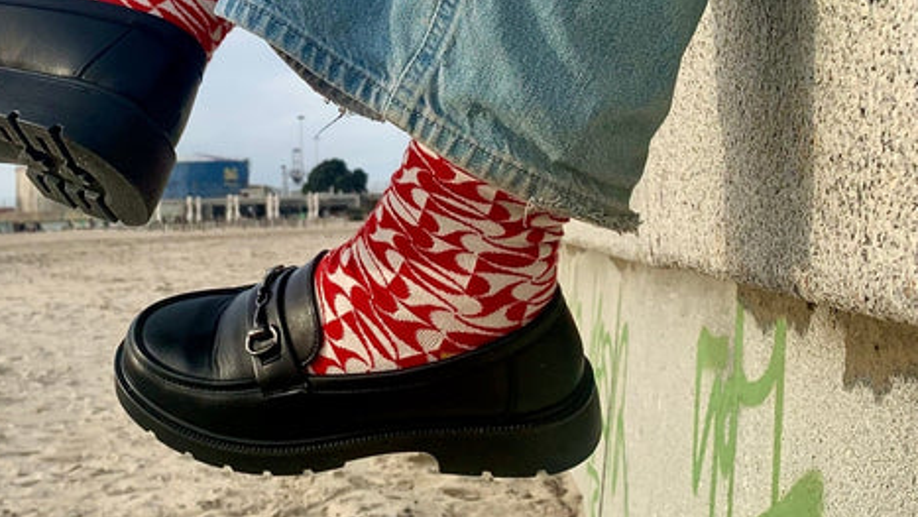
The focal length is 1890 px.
<question>How distant is the chunky rubber sole at 437,441 from the black leather loafer at 346,417 in inches? Digits only.</question>
<answer>2.1</answer>
<question>How distant is the point at 356,254 from the shoe buckle at 260,323 in inches? Digits only.</question>
<answer>2.7</answer>
<question>How distant is the point at 307,453 from the point at 77,77 in inches? Digits only.</question>
<answer>9.6</answer>
<question>Is the black leather loafer at 346,417 more distant from the camera than 20 inches? Write 1 for yes and 0 for no.</question>
<answer>1</answer>
<question>Range to the shoe buckle at 260,323 in inches? Digits only.</question>
<answer>42.0</answer>
